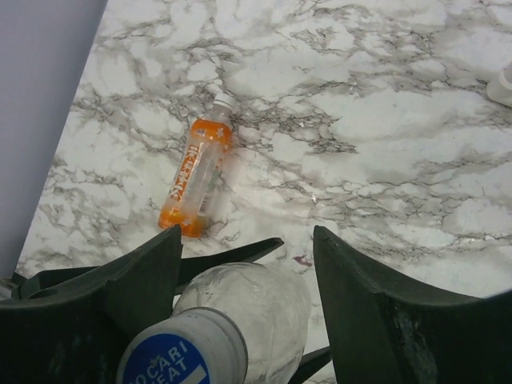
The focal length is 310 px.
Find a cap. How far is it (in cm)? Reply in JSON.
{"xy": [196, 346], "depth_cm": 8.2}
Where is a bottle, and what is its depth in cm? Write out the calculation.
Pixel: (210, 139)
Endpoints: (182, 157), (220, 170)
Size in pixels = √((220 − 182)² + (170 − 157)²) = 40 px
Real size ≈ 5.7 cm
Depth = focal length × real size / size in pixels = 310 × 5.7 / 40 = 44.2 cm
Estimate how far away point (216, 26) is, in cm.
54.0
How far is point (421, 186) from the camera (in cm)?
40.9
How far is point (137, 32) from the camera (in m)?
0.592
